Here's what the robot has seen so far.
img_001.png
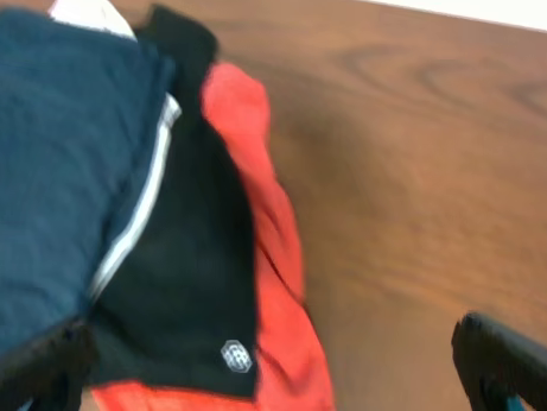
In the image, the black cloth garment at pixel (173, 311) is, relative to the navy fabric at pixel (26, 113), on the right.
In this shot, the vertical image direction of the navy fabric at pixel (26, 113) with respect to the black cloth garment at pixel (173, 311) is up.
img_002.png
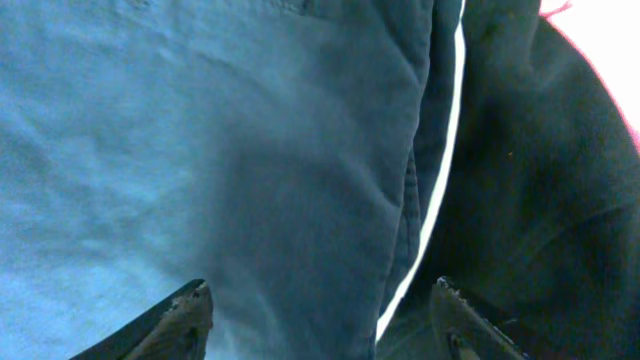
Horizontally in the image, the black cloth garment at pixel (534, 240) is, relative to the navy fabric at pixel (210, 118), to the right.
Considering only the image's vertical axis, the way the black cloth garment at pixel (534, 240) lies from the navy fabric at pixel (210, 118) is down.
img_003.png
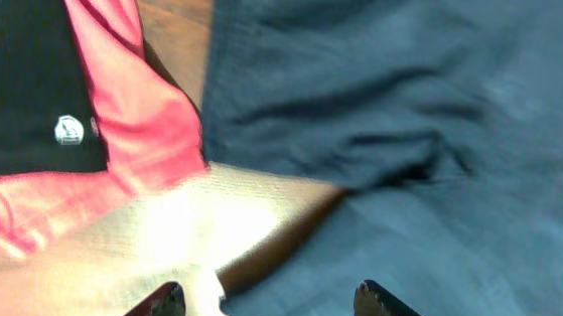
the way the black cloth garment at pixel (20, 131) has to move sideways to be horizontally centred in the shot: right.
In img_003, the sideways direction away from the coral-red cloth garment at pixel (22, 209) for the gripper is right.
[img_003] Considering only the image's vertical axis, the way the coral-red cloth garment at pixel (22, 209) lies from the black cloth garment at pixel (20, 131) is down.
